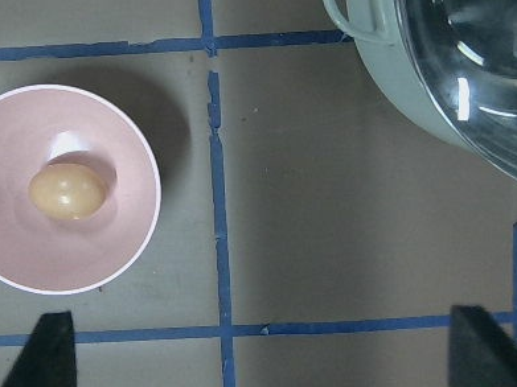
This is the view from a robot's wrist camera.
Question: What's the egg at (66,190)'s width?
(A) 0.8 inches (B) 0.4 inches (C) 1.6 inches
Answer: C

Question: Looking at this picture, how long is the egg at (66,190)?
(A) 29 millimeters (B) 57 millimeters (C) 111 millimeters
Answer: B

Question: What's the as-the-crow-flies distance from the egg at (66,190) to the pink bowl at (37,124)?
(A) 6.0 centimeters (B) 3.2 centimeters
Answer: A

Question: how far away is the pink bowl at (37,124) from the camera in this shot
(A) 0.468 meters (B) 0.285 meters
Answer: A

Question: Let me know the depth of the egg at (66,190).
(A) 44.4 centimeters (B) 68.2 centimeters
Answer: A

